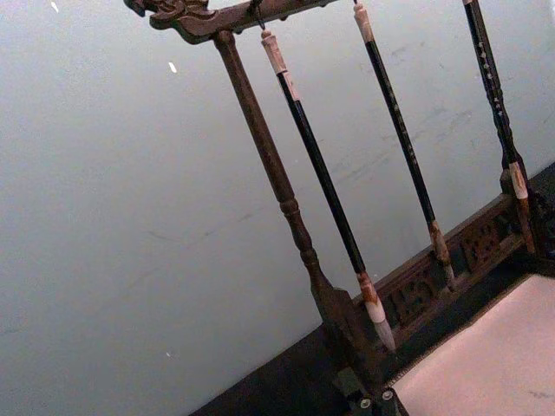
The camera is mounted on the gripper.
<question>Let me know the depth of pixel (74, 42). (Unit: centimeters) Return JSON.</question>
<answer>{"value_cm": 30.0}</answer>
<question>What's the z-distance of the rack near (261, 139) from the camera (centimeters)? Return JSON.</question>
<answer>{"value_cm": 21.2}</answer>
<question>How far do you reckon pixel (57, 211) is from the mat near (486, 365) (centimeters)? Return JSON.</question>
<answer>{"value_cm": 37.7}</answer>
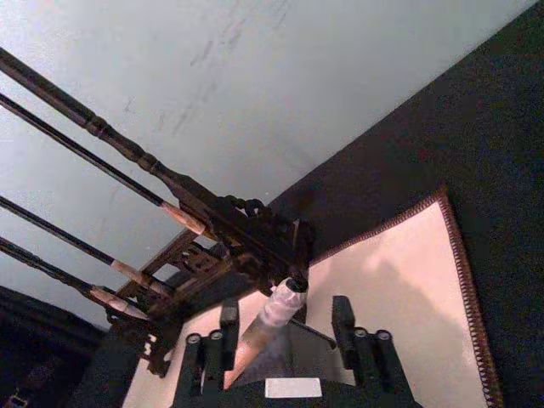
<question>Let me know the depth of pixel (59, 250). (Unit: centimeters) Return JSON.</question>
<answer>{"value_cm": 70.8}</answer>
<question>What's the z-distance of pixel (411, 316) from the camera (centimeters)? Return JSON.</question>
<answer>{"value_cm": 18.8}</answer>
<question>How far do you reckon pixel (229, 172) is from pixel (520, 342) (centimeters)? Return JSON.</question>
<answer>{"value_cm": 36.8}</answer>
